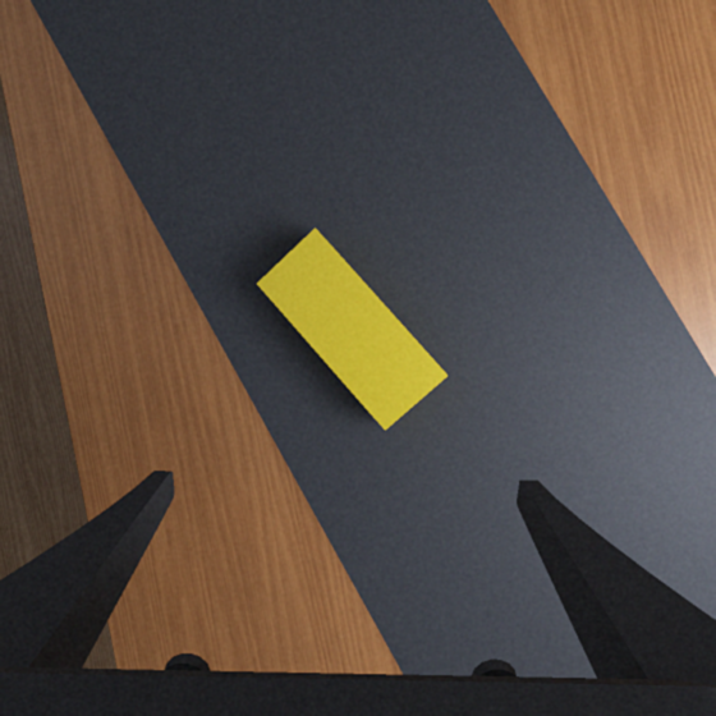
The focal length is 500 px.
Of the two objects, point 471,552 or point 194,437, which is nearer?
point 471,552

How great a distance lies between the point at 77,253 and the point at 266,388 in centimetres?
13.4

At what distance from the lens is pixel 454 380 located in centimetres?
25.7

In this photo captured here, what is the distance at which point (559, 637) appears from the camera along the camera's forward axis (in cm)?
25.3

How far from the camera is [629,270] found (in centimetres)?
24.5

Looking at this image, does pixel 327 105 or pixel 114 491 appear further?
pixel 114 491

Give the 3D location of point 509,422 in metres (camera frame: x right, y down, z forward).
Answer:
(0.076, 0.033, 0.254)

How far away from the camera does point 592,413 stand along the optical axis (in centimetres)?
24.9

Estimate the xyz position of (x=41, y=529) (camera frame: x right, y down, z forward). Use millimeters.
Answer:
(-836, 454, 1331)

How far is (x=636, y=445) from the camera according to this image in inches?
9.70

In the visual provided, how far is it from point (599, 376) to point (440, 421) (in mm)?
80

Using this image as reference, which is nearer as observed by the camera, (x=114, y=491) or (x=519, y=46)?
(x=519, y=46)

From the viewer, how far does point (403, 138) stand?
258mm

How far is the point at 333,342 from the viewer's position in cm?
24.1

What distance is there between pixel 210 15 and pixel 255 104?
0.054 metres

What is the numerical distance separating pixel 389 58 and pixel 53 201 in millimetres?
202

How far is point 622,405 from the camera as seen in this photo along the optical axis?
0.247 m

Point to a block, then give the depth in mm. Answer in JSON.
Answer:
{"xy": [352, 329], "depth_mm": 240}
